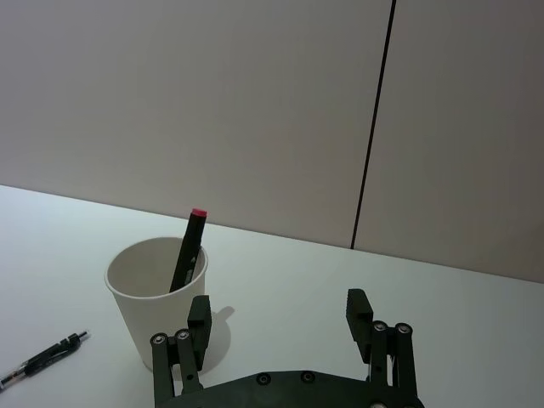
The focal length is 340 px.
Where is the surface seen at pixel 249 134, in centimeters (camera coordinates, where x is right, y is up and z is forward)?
(-2.9, 9.9, 47.4)

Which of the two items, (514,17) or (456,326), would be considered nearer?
(514,17)

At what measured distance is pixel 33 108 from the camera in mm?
549

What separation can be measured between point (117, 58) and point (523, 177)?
1.812 feet

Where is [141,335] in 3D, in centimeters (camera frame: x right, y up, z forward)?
(-11.0, -11.3, 28.7)

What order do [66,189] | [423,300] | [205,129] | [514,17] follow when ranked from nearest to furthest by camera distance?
[514,17] < [423,300] < [205,129] < [66,189]

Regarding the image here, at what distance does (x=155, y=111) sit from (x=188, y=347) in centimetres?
42.3

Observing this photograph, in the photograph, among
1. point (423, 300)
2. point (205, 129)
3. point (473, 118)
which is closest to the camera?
point (473, 118)

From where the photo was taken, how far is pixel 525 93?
356 mm

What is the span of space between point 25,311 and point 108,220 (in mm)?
198

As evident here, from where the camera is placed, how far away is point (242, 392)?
0.356 ft

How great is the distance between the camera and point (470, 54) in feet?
1.164

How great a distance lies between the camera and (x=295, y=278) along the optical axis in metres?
0.455

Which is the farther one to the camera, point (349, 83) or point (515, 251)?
point (515, 251)

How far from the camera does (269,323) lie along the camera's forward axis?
0.386 meters

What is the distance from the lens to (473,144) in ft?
1.302

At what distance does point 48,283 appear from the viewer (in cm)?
43.0

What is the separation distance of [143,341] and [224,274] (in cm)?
17.4

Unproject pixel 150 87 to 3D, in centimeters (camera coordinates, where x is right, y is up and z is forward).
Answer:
(-17.2, 16.9, 47.9)

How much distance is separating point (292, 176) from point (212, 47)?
20.3 cm

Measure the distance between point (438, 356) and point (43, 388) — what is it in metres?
0.395

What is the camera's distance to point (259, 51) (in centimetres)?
41.7

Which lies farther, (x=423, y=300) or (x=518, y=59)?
(x=423, y=300)
